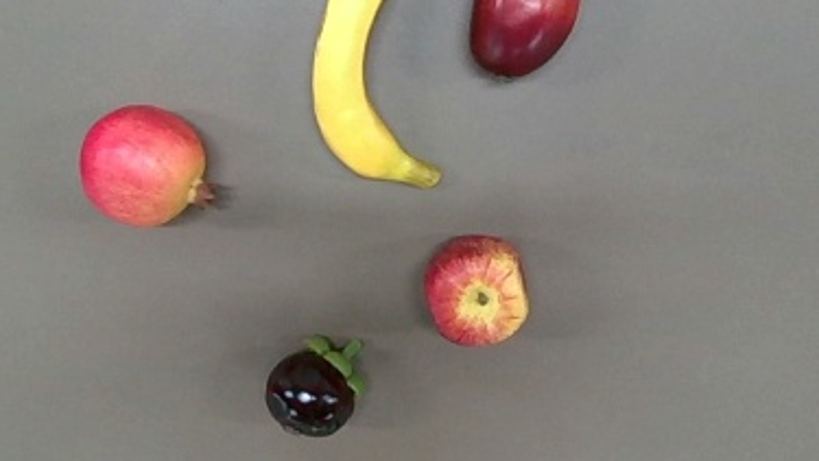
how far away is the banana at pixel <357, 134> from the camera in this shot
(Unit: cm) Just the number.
54.2
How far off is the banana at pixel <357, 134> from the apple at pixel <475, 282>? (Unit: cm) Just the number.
12.0
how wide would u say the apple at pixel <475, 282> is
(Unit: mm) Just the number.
61
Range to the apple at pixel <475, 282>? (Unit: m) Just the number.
0.530
